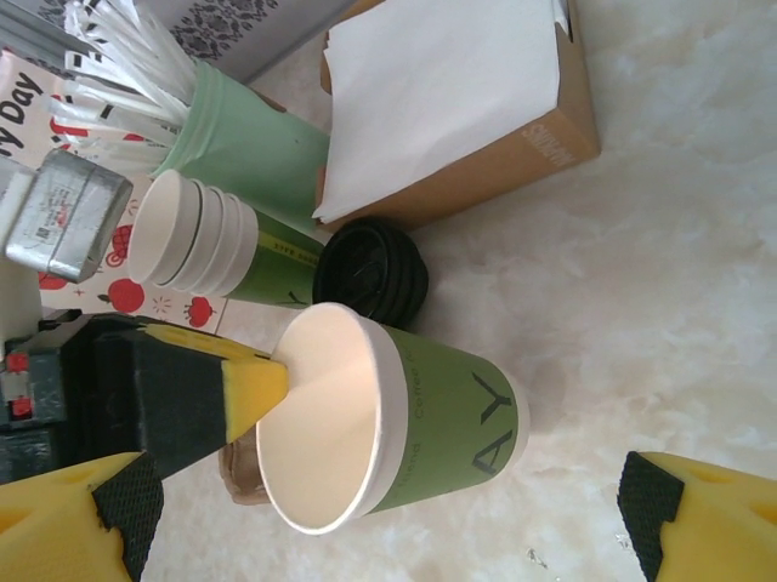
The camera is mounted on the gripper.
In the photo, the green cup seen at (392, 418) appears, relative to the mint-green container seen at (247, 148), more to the right.
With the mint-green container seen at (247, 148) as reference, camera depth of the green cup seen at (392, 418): closer.
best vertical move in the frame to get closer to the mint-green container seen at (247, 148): up
